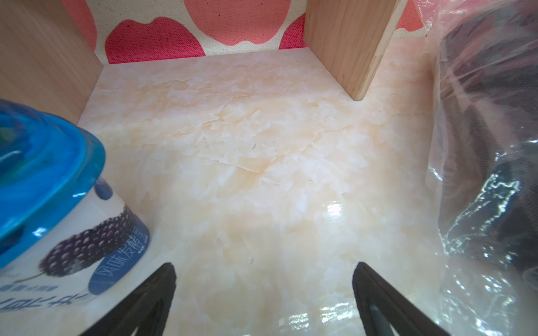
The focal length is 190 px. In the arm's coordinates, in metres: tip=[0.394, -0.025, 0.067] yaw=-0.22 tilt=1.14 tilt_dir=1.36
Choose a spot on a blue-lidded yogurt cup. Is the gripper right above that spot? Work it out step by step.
Blue-lidded yogurt cup: at (58, 203)
Going straight down, the gripper lands at: (267, 287)
Offset right in the picture ≈ -0.090 m
Offset up in the picture ≈ 0.019 m
Picture right, in the arm's axes = (cos(yaw), sin(yaw)) = (cos(-0.22), sin(-0.22)) = (0.976, -0.218)
Picture up, in the arm's axes = (-sin(yaw), cos(yaw)) = (0.218, 0.976)
Move = offset right × picture right + offset up × picture up = -0.090 × (0.976, -0.218) + 0.019 × (0.218, 0.976) = (-0.084, 0.038) m
Goal = tip + move = (0.394, -0.025) + (-0.084, 0.038) = (0.310, 0.013) m
Length of the move = √((-0.084)² + 0.038²) = 0.092 m
Lined up (within 0.02 m)? 0.092 ≥ 0.02, so no
